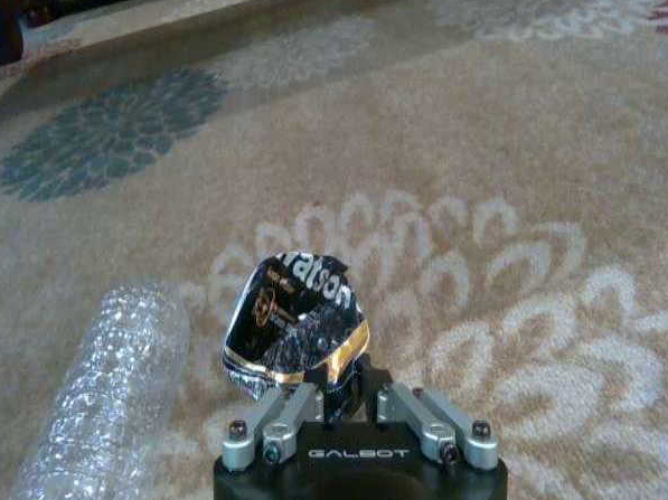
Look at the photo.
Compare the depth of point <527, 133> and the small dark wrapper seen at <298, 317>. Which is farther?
point <527, 133>

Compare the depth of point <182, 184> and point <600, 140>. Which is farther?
point <182, 184>

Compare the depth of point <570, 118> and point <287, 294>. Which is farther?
point <570, 118>

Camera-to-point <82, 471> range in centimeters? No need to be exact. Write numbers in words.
eighteen centimetres

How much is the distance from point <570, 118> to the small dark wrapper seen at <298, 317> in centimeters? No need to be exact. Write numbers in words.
thirty-five centimetres

